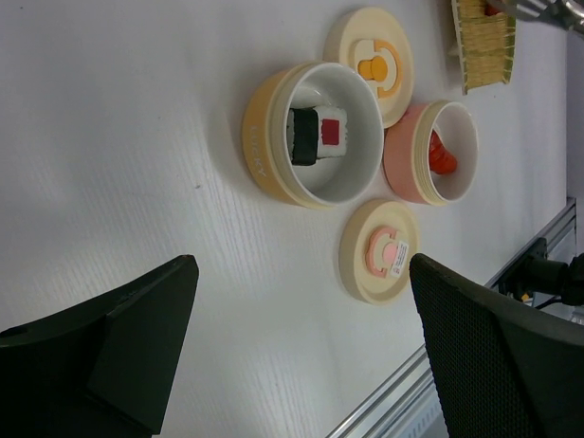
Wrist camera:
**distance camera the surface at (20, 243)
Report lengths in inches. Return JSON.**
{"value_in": 8.3}

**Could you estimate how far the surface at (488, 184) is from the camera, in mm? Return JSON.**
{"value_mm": 571}

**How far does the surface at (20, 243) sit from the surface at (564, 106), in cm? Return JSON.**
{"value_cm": 93.4}

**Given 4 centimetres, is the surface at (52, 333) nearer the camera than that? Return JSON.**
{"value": false}

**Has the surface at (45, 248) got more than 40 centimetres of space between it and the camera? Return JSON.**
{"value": false}

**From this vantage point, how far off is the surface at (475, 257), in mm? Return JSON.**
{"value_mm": 570}

